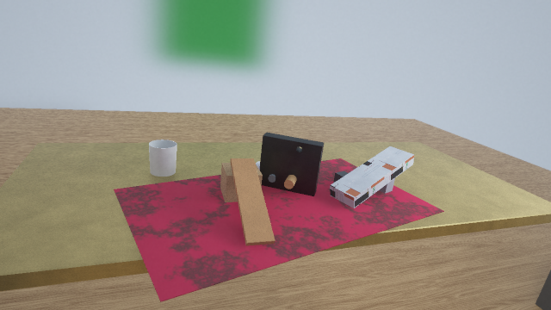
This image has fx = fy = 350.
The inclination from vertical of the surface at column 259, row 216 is 69 deg.
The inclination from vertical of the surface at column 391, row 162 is 74 deg.
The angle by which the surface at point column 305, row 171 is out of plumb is 0 deg.
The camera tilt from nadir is 70 deg.
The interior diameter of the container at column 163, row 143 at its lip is 2 inches.
